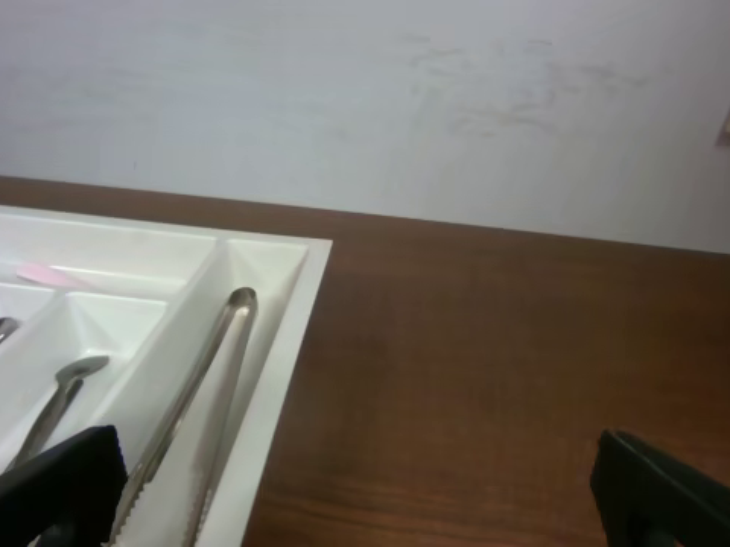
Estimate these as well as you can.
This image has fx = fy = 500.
Which direction and how far sideways to align the fingertips with the metal spoon seen at (72, 374)?
=> Left 19.7 centimeters.
How far away along the pointing direction is the metal spoon seen at (72, 374) from the gripper fingertips?
=> 20.7 centimeters.
